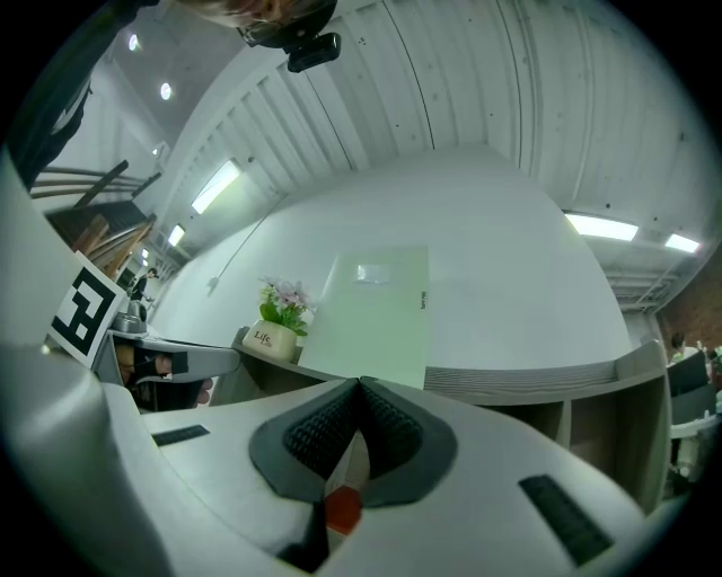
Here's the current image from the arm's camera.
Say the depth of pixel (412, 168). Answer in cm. 100.7 centimetres
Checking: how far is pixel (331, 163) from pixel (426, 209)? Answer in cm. 126.8 centimetres
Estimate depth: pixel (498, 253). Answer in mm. 415 millimetres
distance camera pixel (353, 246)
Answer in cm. 68.4 centimetres
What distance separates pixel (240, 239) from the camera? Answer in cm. 140.4 centimetres
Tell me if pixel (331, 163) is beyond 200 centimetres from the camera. No
